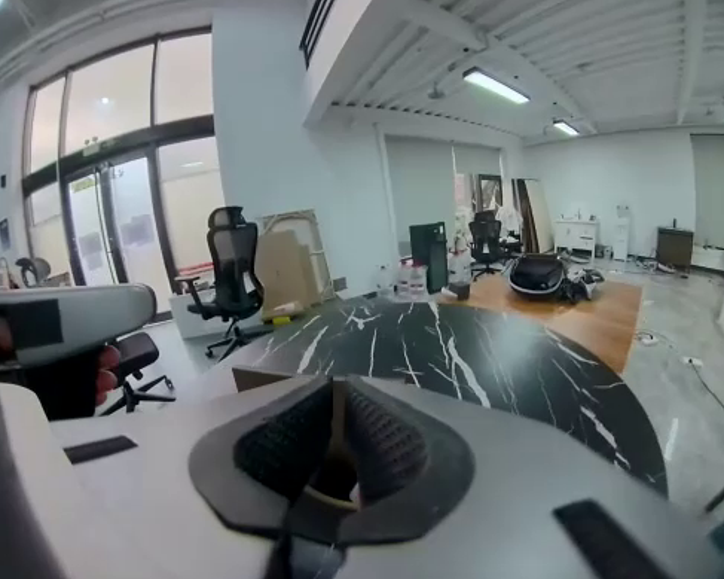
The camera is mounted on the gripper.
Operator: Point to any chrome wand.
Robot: I can't spot any chrome wand.
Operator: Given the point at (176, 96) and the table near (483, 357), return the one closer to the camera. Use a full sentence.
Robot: Of the point at (176, 96) and the table near (483, 357), the lower depth value goes to the table near (483, 357).
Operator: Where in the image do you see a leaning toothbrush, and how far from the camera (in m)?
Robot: I can't tell, because I don't see any leaning toothbrush.
